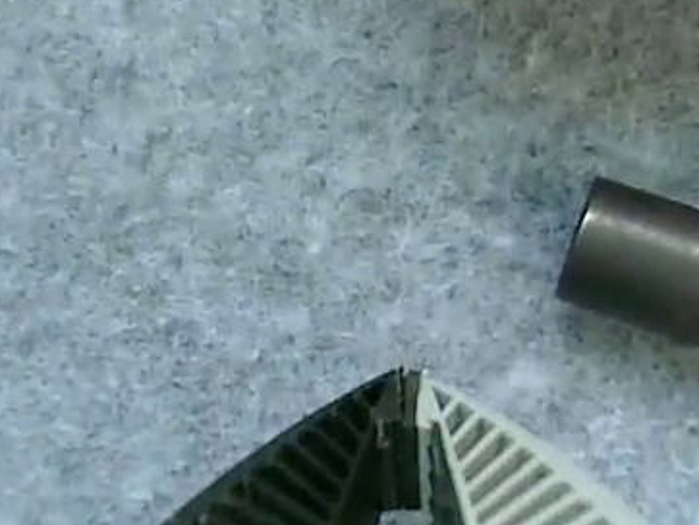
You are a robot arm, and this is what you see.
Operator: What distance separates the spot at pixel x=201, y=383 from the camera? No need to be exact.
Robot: Somewhere near 128 millimetres.
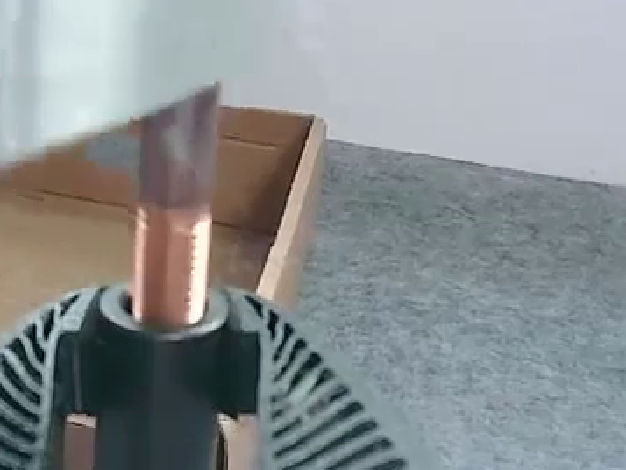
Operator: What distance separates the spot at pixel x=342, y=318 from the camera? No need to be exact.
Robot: Somewhere near 347 millimetres.
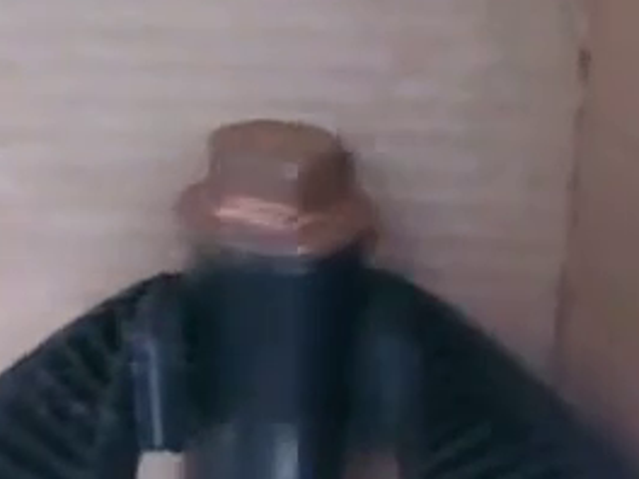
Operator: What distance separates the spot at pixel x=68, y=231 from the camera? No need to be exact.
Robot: Somewhere near 136 millimetres.
